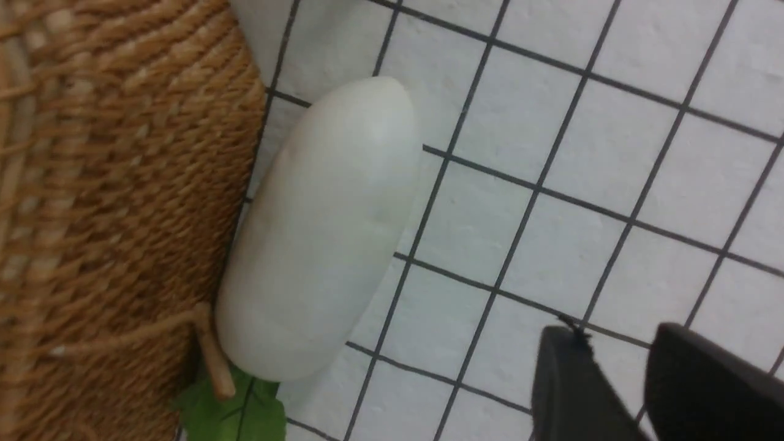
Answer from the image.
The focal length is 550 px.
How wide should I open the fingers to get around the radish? Roughly 0.057 m.
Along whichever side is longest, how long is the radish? Roughly 0.127 m at its longest.
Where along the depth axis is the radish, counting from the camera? Maybe 0.194 m.
